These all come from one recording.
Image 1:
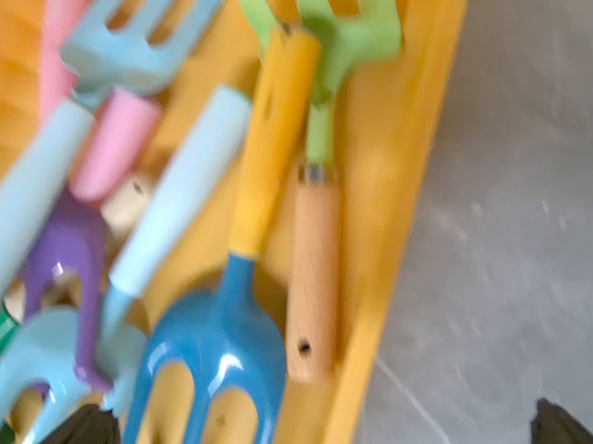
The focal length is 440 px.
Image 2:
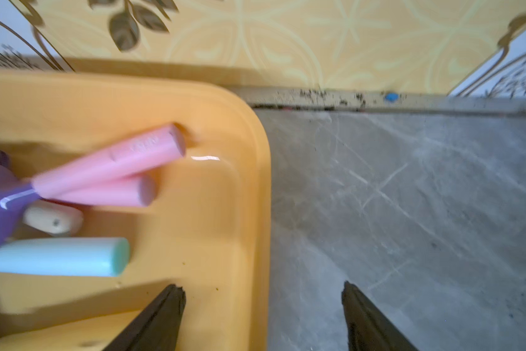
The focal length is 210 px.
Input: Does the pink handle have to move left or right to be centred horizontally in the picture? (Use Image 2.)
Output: Right
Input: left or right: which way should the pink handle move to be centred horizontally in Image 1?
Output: Right
